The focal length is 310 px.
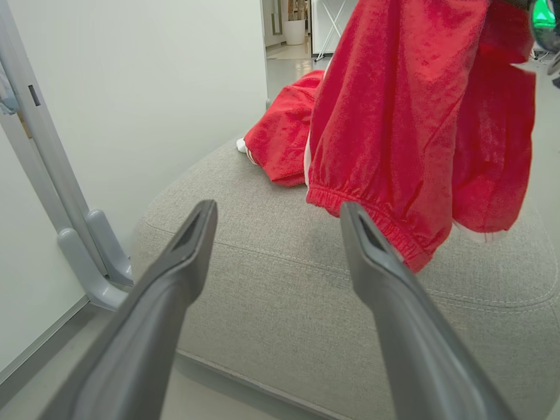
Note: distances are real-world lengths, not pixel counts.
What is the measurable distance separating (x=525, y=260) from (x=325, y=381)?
0.783 ft

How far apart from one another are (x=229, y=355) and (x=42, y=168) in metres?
0.447

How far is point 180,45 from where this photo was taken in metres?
0.760

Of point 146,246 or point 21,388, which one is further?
point 21,388

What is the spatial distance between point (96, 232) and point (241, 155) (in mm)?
357

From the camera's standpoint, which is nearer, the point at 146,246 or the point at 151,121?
the point at 146,246

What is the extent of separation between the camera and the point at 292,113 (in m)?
0.374

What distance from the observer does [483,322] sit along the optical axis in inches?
10.84

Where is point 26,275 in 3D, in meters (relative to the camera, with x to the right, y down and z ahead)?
(-0.438, 0.115, 0.514)

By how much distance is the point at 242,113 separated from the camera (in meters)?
1.105

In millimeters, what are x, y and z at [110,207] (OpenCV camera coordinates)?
(-365, -4, 653)

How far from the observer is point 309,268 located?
327 mm

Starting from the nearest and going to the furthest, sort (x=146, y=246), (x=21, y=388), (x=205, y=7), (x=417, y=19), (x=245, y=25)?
(x=417, y=19)
(x=146, y=246)
(x=21, y=388)
(x=205, y=7)
(x=245, y=25)

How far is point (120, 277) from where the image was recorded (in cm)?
65.2

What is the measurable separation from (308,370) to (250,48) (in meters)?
1.060

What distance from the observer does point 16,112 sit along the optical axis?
460 mm

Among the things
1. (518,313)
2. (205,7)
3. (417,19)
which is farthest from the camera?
(205,7)

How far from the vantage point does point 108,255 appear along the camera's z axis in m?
0.637

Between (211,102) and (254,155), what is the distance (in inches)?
23.23

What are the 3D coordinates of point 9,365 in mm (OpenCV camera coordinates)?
(-466, 270, 508)

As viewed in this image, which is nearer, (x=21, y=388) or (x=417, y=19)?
(x=417, y=19)

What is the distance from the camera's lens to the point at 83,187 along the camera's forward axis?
58.8 centimetres

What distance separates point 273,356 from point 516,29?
368 mm
